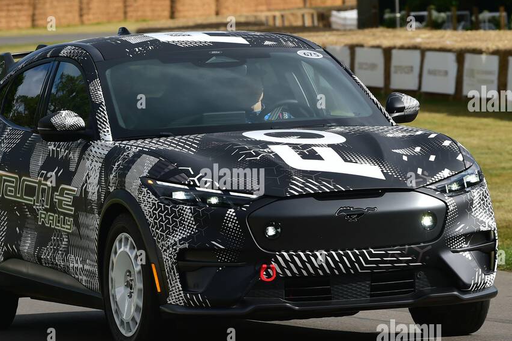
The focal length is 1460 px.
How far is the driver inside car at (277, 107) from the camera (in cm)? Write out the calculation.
Edge pixels: (253, 79), (293, 117)
Physical size ≈ 33.0 cm
Size in pixels = √((293 − 253)² + (117 − 79)²) = 55 px
Distance from the camera = focal length × physical size ÷ size in pixels = 1460 × 33.0 ÷ 55 = 876.0 cm
